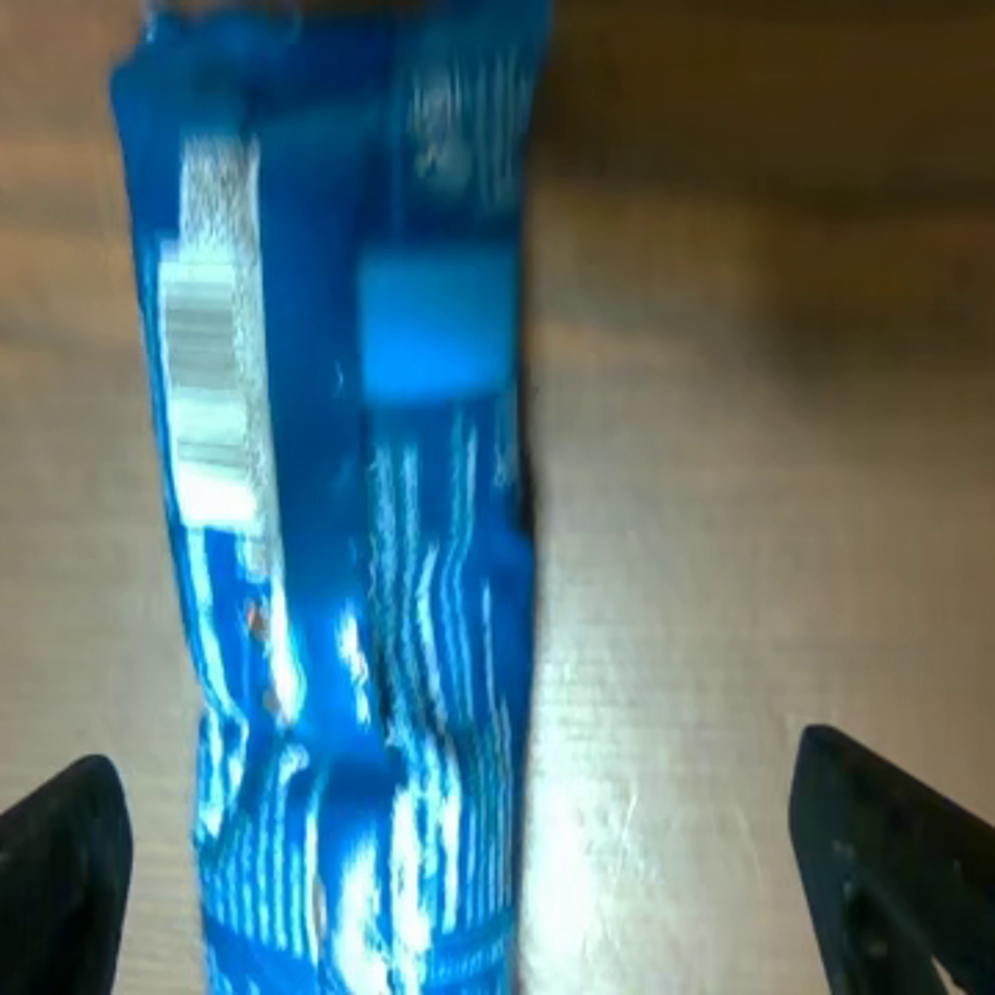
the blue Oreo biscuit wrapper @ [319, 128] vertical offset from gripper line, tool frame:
up by 67 millimetres
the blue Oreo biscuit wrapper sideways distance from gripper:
left by 14 millimetres
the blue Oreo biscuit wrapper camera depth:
104 millimetres
